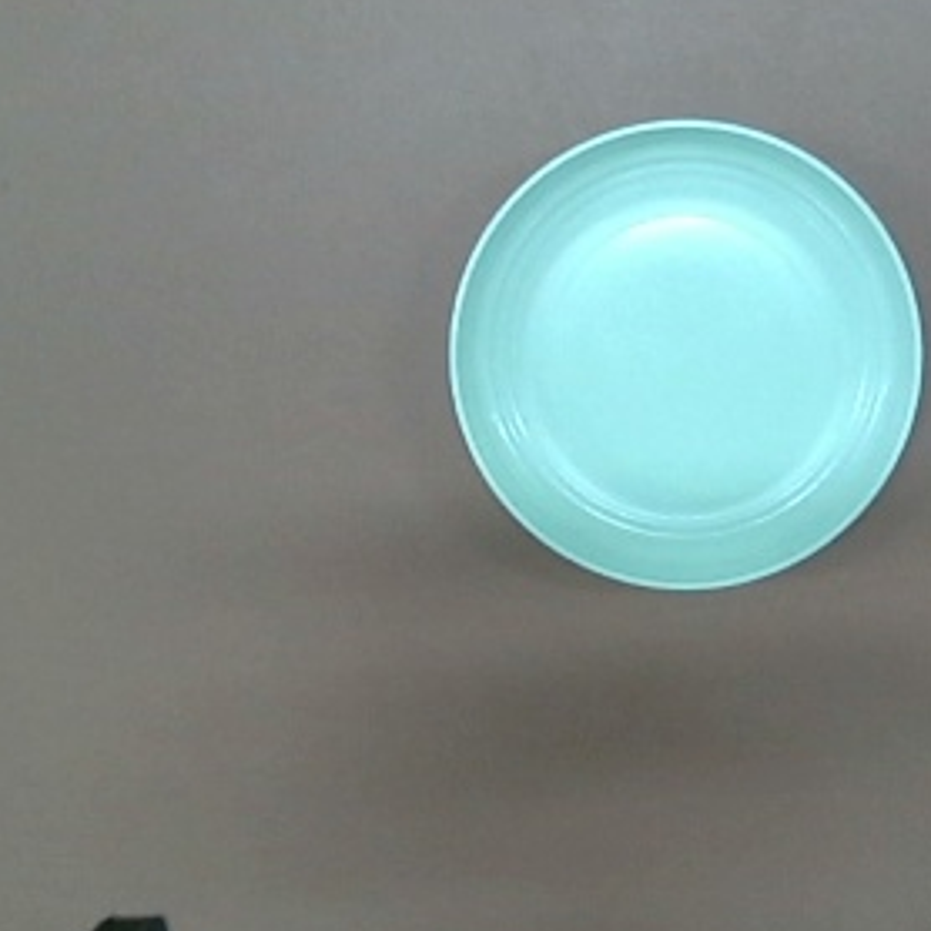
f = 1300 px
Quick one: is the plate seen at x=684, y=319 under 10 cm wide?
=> no
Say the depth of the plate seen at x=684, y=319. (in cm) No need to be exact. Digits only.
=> 56
